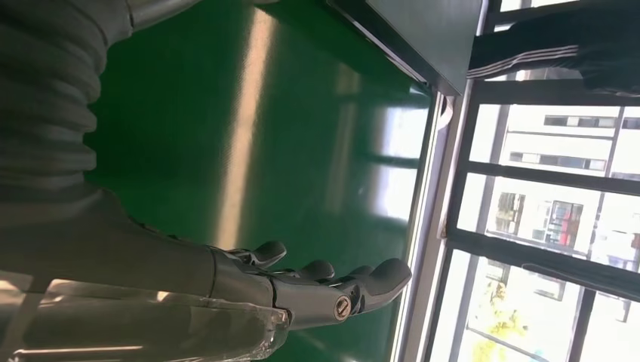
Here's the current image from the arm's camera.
How far into the scene is point 426,290, counting from the camera? A rough figure will do. Spell it out.
=> two hundred ten centimetres
How far apart are point 460,326 and point 463,278 in real space, point to point? A rough figure will do. Spell it out.
=> thirty-five centimetres
How far are point 398,185 and point 552,274 from each other? A rough figure will do. Spell it out.
=> one hundred eighty-eight centimetres
